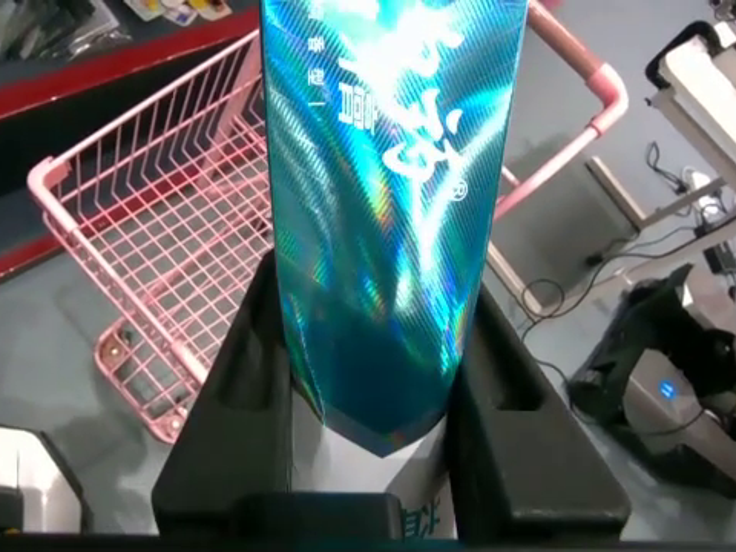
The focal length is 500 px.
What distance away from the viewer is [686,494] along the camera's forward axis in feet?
5.405

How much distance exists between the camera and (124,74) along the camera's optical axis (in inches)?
33.53

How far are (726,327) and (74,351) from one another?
5.925ft

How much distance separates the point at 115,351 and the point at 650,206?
1950mm

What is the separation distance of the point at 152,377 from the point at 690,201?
1.811m

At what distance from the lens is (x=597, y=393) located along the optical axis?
150.1cm

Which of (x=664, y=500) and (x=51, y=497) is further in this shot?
(x=664, y=500)

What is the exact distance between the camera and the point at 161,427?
107.9 centimetres

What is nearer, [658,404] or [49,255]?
[49,255]

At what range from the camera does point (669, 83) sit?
1166 millimetres

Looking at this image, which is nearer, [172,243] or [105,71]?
[105,71]

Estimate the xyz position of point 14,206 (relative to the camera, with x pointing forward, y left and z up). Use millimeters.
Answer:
(1040, 790, 156)

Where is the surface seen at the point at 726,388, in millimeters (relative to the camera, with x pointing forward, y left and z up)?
(1528, -999, -318)

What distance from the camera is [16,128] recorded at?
81.3cm

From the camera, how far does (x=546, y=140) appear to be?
6.522ft

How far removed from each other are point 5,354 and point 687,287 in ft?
6.040

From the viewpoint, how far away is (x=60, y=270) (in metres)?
1.124
